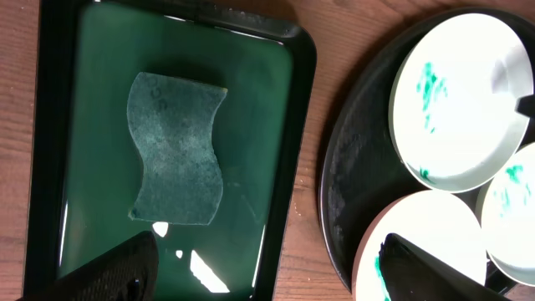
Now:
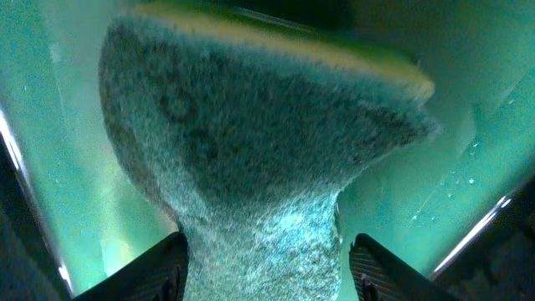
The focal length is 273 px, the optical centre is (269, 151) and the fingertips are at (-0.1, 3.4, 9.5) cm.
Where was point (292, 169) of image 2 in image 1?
[190, 112]
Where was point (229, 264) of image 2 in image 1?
[170, 161]
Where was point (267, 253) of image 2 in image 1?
[186, 158]
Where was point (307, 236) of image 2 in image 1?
[202, 154]
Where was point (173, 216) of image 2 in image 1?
[144, 148]
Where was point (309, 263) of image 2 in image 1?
[206, 170]
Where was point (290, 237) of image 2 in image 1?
[195, 152]
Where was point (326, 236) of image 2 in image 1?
[210, 155]
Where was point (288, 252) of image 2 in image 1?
[195, 162]
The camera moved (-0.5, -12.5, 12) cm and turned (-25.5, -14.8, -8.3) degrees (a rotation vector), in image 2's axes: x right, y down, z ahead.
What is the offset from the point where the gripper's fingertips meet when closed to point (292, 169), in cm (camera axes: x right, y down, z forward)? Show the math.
Match in image 1: (190, 112)
Lens distortion: small
With the camera's turn undone = (190, 112) rotated by (25.5, 14.8, 8.3) degrees = (273, -34)
Shift in y = -34 - 169 = -203 px
Pixels from centre = -34 - 151 = -185 px
Depth = (focal length · move down - pixels from centre · move ahead) / shift = (273 · (-12.5) - (-185) · 12) / (-203) = (-3412.5 - (-2220)) / (-203) = -1192.5 / (-203) = 5.9 cm
Right of the camera = (x - centre x) · depth / focal length = (292 - 269) · 5.9 / 273 = 0.5 cm
Down from the camera = (y - centre y) · depth / focal length = (169 - 151) · 5.9 / 273 = 0.4 cm
Offset = (right, down, depth) - fingertips = (0.5, 0.4, 5.9) - (-0.1, 3.4, 9.5) = (0.6, -3.0, -3.6) cm
Is that point where the fingertips would close? no
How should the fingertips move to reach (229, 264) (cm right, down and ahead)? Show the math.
Match in image 1: (170, 161)
Lens distortion: small
With the camera's turn undone = (170, 161) rotated by (25.5, 14.8, 8.3) degrees = (248, 25)
Shift in y = 25 - 264 = -239 px
Pixels from centre = 25 - 151 = -126 px
Depth = (focal length · move down - pixels from centre · move ahead) / shift = (273 · (-12.5) - (-126) · 12) / (-239) = (-3412.5 - (-1512)) / (-239) = -1900.5 / (-239) = 8.0 cm
Right of the camera = (x - centre x) · depth / focal length = (229 - 269) · 8.0 / 273 = -1.2 cm
Down from the camera = (y - centre y) · depth / focal length = (264 - 151) · 8.0 / 273 = 3.3 cm
Offset = (right, down, depth) - fingertips = (-1.2, 3.3, 8.0) - (-0.1, 3.4, 9.5) = (-1.1, -0.1, -1.5) cm
Is that point where the fingertips would close? yes
